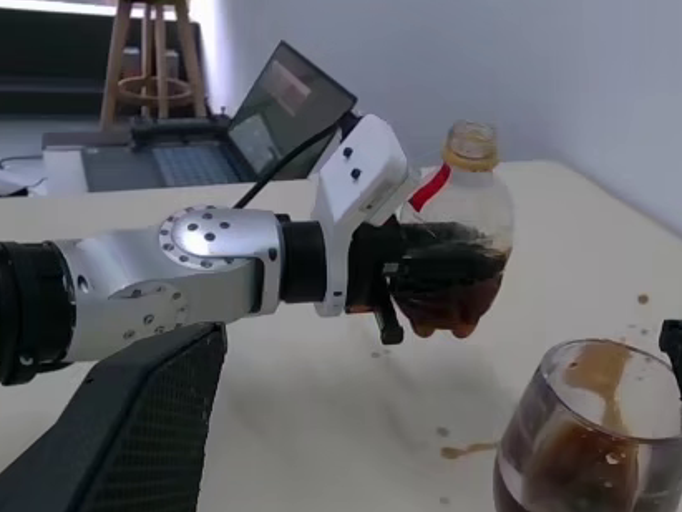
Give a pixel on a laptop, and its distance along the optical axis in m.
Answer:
(289, 105), 1.051 m

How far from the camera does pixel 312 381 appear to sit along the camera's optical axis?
1.536 feet

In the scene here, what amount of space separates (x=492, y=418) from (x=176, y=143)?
89.2cm

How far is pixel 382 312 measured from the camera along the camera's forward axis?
38.2cm

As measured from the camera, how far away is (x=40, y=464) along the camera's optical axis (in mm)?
64

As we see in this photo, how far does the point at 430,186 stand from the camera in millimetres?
381

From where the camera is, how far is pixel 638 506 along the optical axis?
212 millimetres

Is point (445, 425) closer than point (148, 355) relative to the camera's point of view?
No

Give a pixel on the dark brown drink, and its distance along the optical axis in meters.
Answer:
(569, 486), 0.219 meters

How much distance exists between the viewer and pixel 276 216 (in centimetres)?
36.5

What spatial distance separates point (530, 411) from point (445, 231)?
15.9cm

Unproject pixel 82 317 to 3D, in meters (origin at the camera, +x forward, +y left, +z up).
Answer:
(0.306, 0.118, -0.028)

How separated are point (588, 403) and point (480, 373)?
258mm

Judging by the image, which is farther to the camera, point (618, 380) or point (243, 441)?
point (243, 441)

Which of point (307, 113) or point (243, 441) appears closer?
point (243, 441)

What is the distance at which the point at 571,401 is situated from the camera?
0.790 feet

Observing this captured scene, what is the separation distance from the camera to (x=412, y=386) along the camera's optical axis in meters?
0.475

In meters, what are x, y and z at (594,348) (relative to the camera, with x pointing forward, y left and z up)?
(0.249, -0.099, -0.036)

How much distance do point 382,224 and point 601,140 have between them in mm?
621
